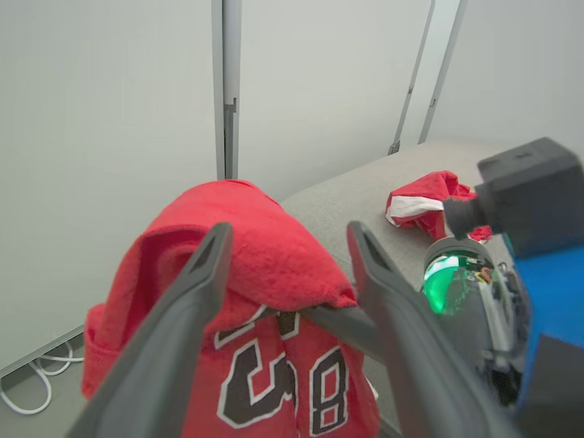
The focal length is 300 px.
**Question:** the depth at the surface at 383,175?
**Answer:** I'd say 723 mm.

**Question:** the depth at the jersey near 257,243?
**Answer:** I'd say 118 mm.

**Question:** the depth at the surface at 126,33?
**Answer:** I'd say 476 mm.

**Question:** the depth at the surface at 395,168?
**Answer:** I'd say 777 mm.

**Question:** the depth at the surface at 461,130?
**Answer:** I'd say 1341 mm.

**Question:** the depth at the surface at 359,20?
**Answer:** I'd say 909 mm.

